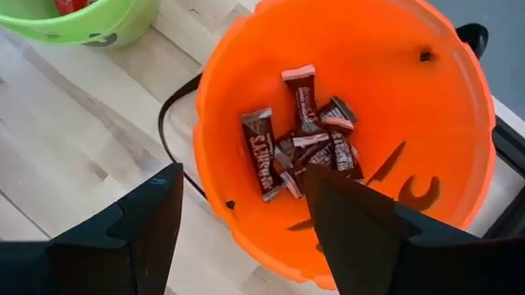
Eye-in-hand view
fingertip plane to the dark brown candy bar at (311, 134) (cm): 17
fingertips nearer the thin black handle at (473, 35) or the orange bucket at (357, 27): orange bucket
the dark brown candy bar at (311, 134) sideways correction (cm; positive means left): -7
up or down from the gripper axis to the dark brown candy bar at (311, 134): down
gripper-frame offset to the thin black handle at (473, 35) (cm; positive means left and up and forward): -22, 4, 20
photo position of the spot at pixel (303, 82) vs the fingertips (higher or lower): higher
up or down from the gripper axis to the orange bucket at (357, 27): up
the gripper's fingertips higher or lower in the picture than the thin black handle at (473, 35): lower
